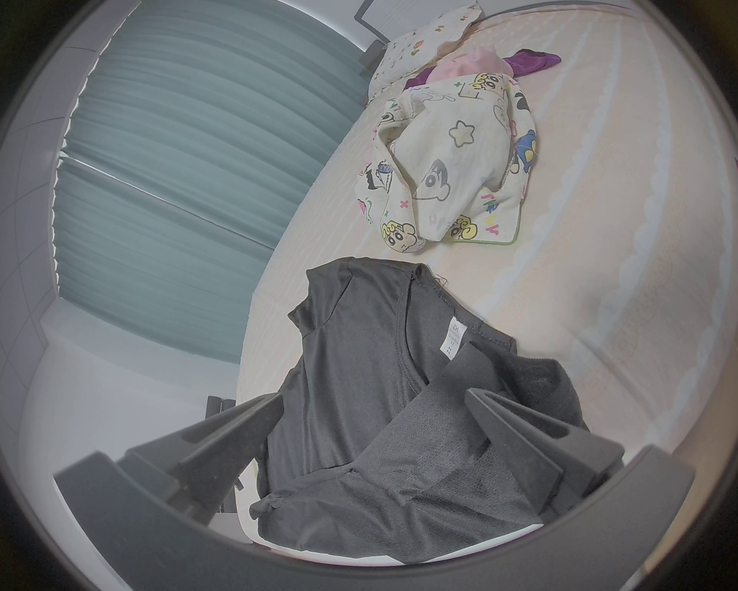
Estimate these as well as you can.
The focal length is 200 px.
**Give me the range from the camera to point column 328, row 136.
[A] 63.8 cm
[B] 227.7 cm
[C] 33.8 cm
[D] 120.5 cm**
D

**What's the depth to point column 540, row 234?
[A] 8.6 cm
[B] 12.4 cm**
B

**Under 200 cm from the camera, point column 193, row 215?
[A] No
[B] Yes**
B

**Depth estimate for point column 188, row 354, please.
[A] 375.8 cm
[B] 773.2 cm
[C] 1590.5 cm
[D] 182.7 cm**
D

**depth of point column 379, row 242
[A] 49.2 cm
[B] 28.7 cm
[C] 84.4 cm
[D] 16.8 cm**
B

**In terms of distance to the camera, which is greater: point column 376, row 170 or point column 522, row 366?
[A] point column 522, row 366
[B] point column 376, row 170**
B

